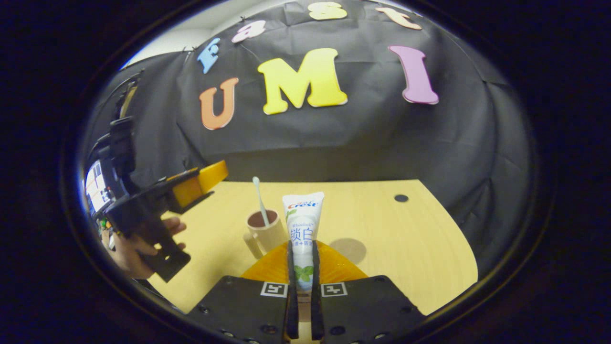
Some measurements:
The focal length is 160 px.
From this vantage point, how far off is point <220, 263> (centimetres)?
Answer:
25.5 cm
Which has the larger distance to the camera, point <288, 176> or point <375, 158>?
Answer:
Point <288, 176>
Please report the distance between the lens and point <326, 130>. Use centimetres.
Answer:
54.1 cm
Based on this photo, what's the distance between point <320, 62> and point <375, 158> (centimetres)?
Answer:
48.9 cm
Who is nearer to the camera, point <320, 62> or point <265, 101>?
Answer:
Point <320, 62>
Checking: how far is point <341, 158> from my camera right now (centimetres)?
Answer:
56.6 cm
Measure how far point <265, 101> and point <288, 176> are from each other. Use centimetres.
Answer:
38.6 cm
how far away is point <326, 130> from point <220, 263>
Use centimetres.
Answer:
57.5 cm
